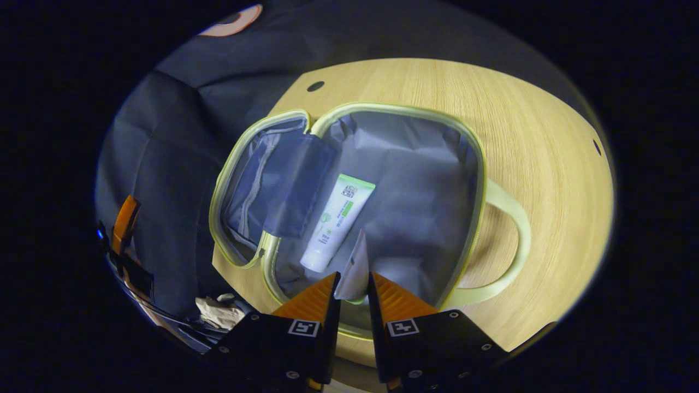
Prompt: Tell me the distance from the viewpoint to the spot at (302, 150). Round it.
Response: about 23 cm

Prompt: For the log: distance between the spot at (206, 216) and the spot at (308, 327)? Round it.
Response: about 79 cm

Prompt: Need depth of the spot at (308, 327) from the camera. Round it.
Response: about 6 cm

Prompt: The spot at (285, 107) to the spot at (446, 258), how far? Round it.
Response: about 54 cm

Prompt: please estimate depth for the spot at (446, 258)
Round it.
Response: about 16 cm

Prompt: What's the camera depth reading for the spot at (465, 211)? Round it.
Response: about 17 cm

